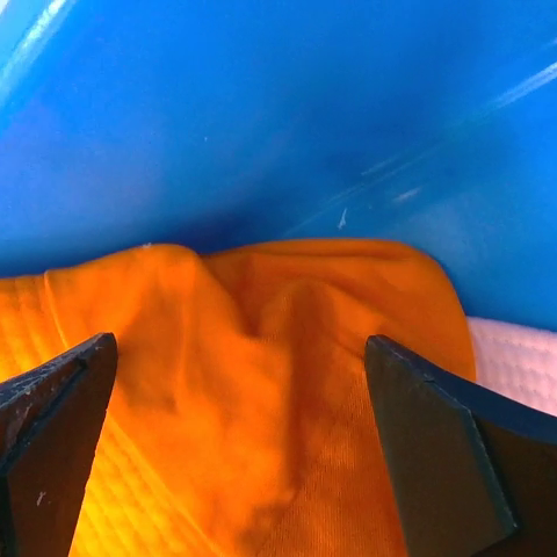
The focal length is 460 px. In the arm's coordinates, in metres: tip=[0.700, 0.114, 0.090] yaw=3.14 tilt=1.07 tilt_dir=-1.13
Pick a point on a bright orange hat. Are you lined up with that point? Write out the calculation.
Bright orange hat: pixel (276, 464)
Spot straight below the gripper: (241, 344)
Error right in the picture ≈ 0.017 m
Error up in the picture ≈ -0.035 m
Picture right, in the arm's axes = (cos(yaw), sin(yaw)) = (cos(3.14), sin(3.14)) = (-1.000, 0.002)
Picture up, in the arm's axes = (-sin(yaw), cos(yaw)) = (-0.002, -1.000)
Move = error right × picture right + error up × picture up = 0.017 × (-1.000, 0.002) + (-0.035) × (-0.002, -1.000) = (-0.017, 0.035) m
Goal = tip + move = (0.700, 0.114) + (-0.017, 0.035) = (0.683, 0.149) m
Distance to move = √((-0.017)² + 0.035²) = 0.039 m
Lined up (within 0.02 m)? 0.039 ≥ 0.02, so no
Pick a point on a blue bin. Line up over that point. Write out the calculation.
Blue bin: pixel (288, 128)
Spot straight below the gripper: (241, 344)
Error right in the picture ≈ 0.023 m
Error up in the picture ≈ 0.064 m
Picture right, in the arm's axes = (cos(yaw), sin(yaw)) = (cos(3.14), sin(3.14)) = (-1.000, 0.002)
Picture up, in the arm's axes = (-sin(yaw), cos(yaw)) = (-0.002, -1.000)
Move = error right × picture right + error up × picture up = 0.023 × (-1.000, 0.002) + 0.064 × (-0.002, -1.000) = (-0.023, -0.064) m
Goal = tip + move = (0.700, 0.114) + (-0.023, -0.064) = (0.677, 0.050) m
Distance to move = √((-0.023)² + (-0.064)²) = 0.068 m
Already lined up (within 0.02 m)? 0.068 ≥ 0.02, so no
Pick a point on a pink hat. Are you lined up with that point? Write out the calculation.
Pink hat: pixel (543, 371)
Spot straight below the gripper: (241, 344)
Error right in the picture ≈ 0.081 m
Error up in the picture ≈ -0.007 m
Picture right, in the arm's axes = (cos(yaw), sin(yaw)) = (cos(3.14), sin(3.14)) = (-1.000, 0.002)
Picture up, in the arm's axes = (-sin(yaw), cos(yaw)) = (-0.002, -1.000)
Move = error right × picture right + error up × picture up = 0.081 × (-1.000, 0.002) + (-0.007) × (-0.002, -1.000) = (-0.081, 0.007) m
Goal = tip + move = (0.700, 0.114) + (-0.081, 0.007) = (0.619, 0.121) m
Distance to move = √((-0.081)² + 0.007²) = 0.081 m
Lined up (within 0.02 m)? 0.081 ≥ 0.02, so no
